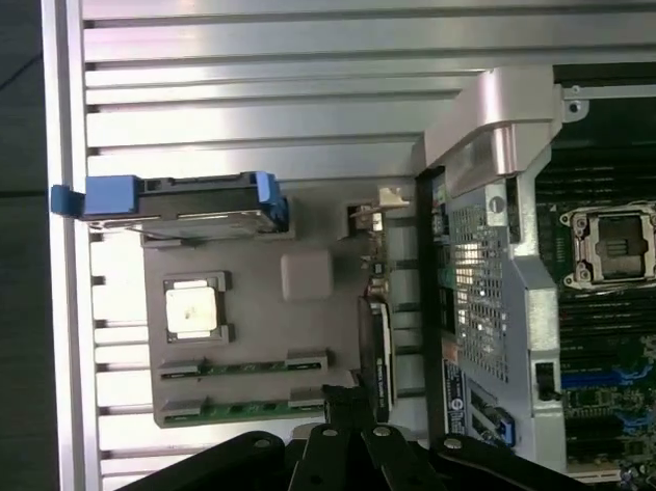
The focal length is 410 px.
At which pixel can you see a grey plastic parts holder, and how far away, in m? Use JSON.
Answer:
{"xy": [308, 277], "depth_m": 0.270}

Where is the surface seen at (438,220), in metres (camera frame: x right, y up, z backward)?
(0.094, 0.021, -0.351)

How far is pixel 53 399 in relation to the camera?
3.880 ft

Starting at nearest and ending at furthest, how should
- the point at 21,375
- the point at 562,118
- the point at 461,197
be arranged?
the point at 562,118 < the point at 461,197 < the point at 21,375

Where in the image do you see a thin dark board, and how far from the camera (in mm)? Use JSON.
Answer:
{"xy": [382, 339], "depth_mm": 298}

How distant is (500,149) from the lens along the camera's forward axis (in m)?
0.23

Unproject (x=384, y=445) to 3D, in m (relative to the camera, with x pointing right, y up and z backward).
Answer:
(0.014, -0.049, -0.098)

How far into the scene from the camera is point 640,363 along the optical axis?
0.37 m

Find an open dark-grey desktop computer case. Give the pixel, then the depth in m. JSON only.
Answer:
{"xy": [494, 132], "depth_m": 0.227}

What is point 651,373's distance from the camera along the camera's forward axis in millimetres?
367

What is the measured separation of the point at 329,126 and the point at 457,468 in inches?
13.21

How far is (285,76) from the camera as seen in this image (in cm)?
38.6

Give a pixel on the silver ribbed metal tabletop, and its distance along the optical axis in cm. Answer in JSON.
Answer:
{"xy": [256, 100], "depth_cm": 38.4}

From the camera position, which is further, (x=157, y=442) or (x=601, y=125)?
(x=157, y=442)

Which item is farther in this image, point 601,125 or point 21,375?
point 21,375

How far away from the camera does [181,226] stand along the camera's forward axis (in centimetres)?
25.7

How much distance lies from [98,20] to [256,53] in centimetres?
15.2

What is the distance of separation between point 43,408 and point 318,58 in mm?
1323

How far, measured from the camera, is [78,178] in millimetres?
374

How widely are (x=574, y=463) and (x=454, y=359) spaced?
0.518ft

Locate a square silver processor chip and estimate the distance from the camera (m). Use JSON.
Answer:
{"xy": [194, 308], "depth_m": 0.353}

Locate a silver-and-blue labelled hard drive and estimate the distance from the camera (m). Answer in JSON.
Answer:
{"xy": [193, 198], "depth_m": 0.223}

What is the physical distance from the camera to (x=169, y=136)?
37.9 centimetres
